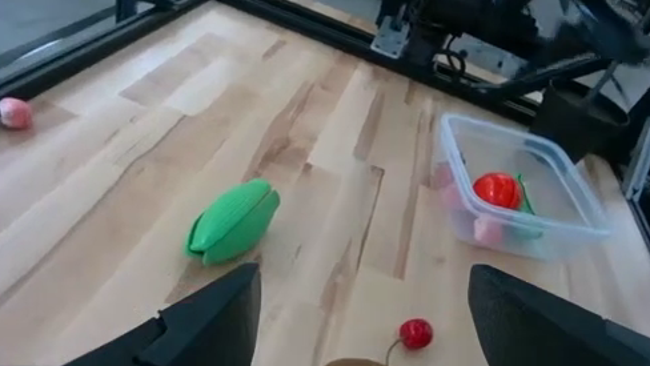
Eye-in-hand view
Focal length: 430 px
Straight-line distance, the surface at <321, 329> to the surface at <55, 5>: 2.453 meters.
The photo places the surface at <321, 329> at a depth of 0.327 meters.
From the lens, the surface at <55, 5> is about 2.149 meters away.
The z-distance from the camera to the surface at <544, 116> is 0.640 meters.
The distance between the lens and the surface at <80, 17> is 2.131 meters.
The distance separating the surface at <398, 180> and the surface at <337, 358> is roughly 0.252 meters.
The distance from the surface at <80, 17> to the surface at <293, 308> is 2.321 meters.
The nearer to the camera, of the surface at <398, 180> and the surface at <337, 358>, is the surface at <337, 358>.
